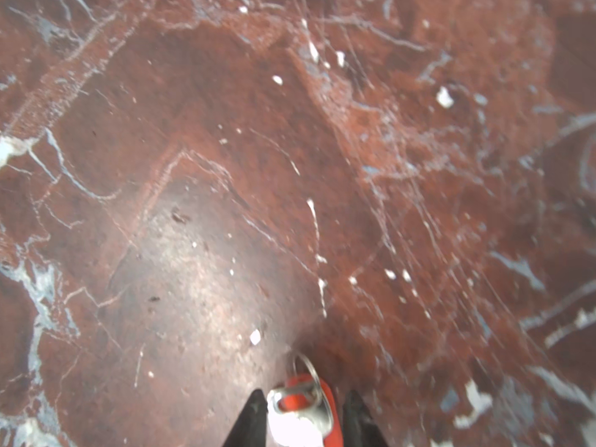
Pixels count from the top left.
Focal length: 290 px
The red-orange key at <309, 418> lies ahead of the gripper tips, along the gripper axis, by 0.5 cm.
